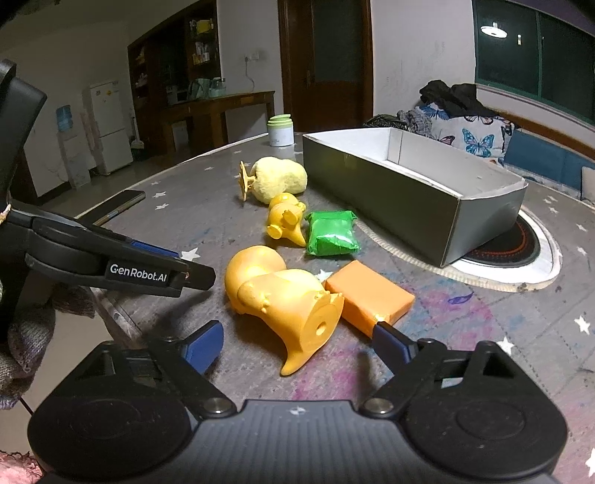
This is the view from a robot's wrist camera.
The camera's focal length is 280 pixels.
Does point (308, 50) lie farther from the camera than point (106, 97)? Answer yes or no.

No

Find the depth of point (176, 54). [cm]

About 285 centimetres

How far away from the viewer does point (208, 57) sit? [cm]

About 253 centimetres

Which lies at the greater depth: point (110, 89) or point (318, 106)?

Point (110, 89)

